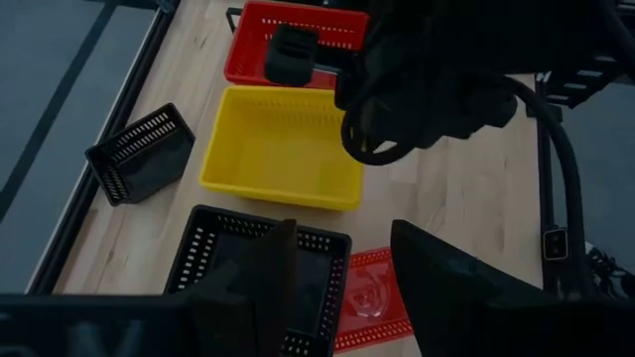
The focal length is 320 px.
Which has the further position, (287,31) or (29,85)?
(29,85)

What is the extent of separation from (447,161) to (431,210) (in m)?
0.10

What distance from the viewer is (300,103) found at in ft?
1.10

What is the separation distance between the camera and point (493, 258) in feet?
1.60

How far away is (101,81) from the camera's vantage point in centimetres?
160.7

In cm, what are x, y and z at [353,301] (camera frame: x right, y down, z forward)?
(5.0, 17.7, 47.2)

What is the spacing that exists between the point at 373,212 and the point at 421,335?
0.44m

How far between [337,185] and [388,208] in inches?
7.29

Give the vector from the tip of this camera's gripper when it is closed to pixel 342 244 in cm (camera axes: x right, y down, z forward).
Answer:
(1.2, 4.1, 19.7)

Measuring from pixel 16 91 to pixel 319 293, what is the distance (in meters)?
2.06

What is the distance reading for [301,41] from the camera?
22.3 cm

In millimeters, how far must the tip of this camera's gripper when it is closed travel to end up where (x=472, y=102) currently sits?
113

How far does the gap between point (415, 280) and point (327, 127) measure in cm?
29.0

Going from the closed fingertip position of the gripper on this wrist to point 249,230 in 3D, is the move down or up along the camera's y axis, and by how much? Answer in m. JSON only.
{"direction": "down", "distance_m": 0.031}

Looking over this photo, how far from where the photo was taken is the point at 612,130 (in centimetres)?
144.3

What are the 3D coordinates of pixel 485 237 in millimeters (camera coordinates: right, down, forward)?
(260, 88, 500)

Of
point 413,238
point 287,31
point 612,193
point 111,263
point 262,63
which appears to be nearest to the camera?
point 413,238

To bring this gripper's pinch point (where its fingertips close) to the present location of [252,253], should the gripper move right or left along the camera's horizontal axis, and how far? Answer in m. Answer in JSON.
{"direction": "left", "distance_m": 0.026}

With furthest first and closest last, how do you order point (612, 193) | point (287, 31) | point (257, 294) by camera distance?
point (612, 193) > point (287, 31) > point (257, 294)

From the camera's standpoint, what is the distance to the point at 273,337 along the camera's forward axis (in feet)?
0.24

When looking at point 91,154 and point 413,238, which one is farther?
point 91,154

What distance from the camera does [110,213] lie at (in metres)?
0.52

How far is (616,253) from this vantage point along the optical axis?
1265 millimetres

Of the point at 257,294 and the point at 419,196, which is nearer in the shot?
the point at 257,294

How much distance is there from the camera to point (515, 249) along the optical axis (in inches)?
19.43

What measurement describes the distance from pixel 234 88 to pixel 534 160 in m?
0.50

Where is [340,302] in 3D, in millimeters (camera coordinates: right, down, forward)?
(19, 110, 292)
